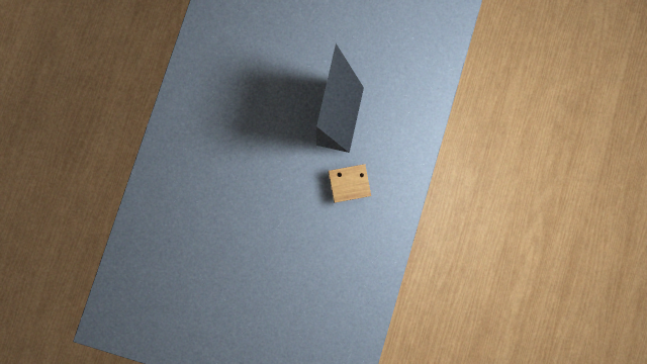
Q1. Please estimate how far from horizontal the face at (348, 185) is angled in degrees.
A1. 0

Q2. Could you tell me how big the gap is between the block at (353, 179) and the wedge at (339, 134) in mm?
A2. 30

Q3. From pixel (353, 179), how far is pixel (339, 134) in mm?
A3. 95

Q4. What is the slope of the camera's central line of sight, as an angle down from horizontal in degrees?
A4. 86

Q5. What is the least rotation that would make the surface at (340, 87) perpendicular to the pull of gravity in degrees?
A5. 70

